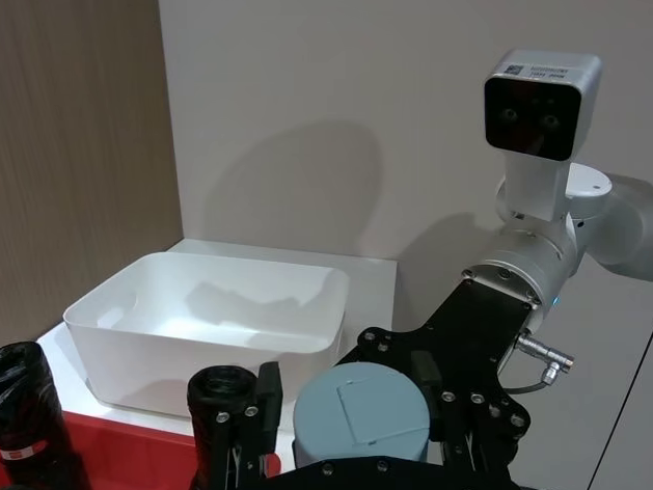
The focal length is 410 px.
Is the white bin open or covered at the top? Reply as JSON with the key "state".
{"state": "open"}

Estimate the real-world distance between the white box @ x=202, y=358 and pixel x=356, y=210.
About 50 centimetres, straight-line.

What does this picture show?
A robot arm with a black gripper is near a round light blue object, with a white open-topped bin, dark cylindrical objects and a red surface nearby.

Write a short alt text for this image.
A robotic arm and gripper work beside a white bin against a pale wall.

